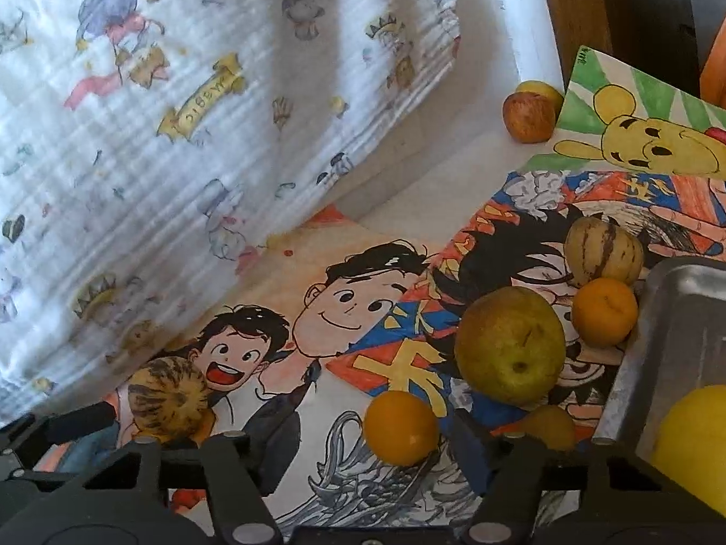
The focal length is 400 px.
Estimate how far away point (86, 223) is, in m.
0.196
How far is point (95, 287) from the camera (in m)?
0.211
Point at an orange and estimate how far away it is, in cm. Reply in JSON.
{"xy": [399, 426], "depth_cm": 16.8}
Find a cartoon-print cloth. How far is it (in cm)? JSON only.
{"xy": [142, 115], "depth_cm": 19.3}
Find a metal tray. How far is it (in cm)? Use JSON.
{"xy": [713, 321], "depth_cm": 16.9}
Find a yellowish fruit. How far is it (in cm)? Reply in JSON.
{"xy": [510, 341], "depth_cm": 15.4}
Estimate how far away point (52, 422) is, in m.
0.196
